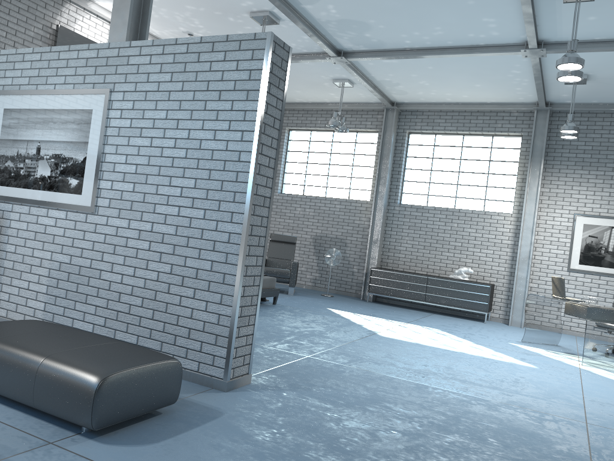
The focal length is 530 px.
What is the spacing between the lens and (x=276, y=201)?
12.0 meters

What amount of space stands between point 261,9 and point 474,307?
6.09m

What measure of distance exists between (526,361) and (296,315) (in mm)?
3030

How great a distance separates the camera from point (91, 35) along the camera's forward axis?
7.70m

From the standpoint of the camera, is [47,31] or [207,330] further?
[47,31]

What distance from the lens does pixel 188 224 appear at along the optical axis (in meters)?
3.88

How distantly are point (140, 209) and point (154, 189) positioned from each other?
0.20 m

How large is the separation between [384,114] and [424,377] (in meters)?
6.96

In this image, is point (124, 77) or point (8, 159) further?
point (8, 159)

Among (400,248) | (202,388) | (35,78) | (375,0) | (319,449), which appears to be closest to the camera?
(319,449)

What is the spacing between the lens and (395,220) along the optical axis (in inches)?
423

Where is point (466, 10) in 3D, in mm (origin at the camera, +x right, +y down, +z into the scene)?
(1883, -2589, 6265)

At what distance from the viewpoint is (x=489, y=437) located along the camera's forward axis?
3.40 metres

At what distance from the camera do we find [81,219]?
437 centimetres

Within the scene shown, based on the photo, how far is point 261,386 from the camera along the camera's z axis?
3.89m

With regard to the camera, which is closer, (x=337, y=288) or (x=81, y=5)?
(x=81, y=5)

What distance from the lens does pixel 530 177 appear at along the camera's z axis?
31.1 ft

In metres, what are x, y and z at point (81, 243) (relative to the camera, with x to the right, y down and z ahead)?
(-1.84, 0.11, 4.35)

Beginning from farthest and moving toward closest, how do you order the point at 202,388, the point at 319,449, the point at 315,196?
the point at 315,196
the point at 202,388
the point at 319,449

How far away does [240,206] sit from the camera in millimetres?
3695

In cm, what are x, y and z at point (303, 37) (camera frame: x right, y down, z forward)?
(-6, -282, 778)

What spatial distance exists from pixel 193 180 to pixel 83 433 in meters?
1.86

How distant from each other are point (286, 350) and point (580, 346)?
5.16 meters
